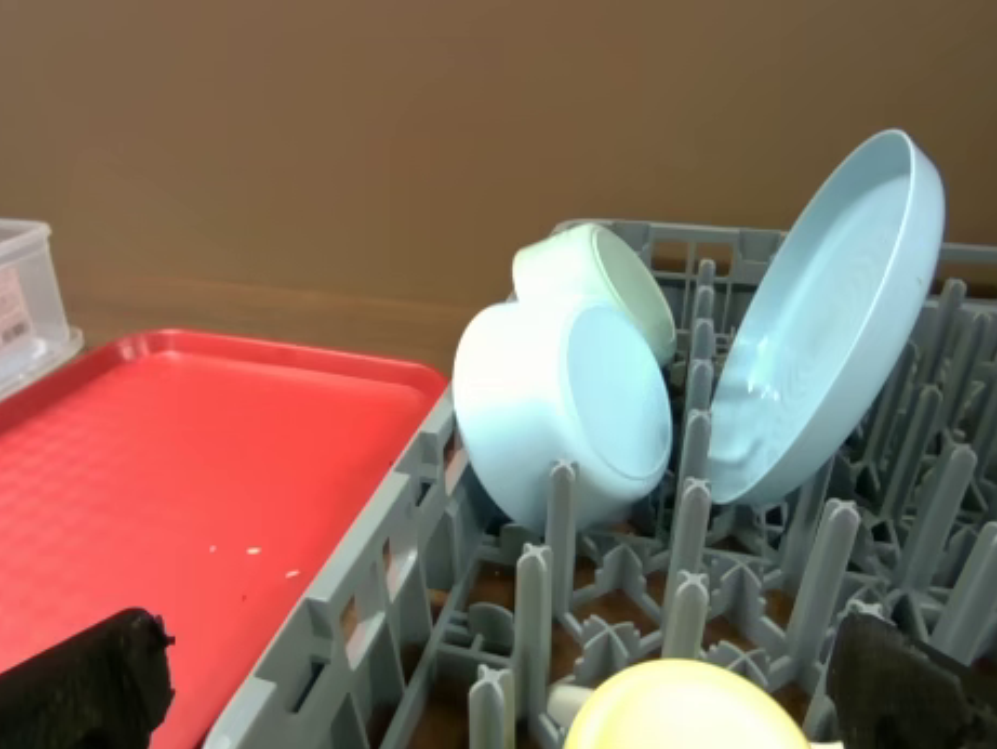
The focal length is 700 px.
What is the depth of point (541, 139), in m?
0.57
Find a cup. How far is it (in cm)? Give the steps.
Position in the image: (699, 726)
Edge pixels: (574, 718), (792, 718)
Size in the image = 792 - 574 = 218 px
Actual size ~ 5.1 cm
Depth = focal length * actual size / size in the image = 700 * 5.1 / 218 = 16.4 cm
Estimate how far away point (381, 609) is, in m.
0.25
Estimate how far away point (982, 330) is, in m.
0.41
